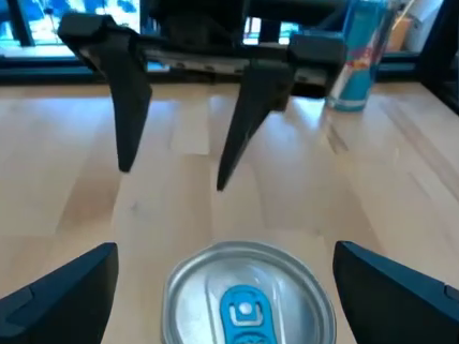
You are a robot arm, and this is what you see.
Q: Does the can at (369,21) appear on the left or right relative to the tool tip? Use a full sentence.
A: Relative to the end effector, the can at (369,21) falls on the right.
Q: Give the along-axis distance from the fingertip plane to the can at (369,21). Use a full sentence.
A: Looking down the gripper's axis, the fingertips are behind the can at (369,21) by 33.8 centimetres.
